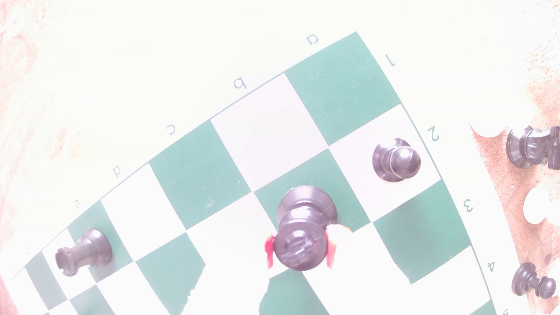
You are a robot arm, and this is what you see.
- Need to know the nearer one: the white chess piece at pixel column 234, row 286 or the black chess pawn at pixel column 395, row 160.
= black chess pawn
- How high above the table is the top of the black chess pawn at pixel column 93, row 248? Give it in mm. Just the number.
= 34
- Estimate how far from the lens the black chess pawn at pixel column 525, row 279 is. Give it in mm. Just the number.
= 140
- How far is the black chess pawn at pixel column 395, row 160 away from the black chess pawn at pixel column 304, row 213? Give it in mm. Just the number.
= 37
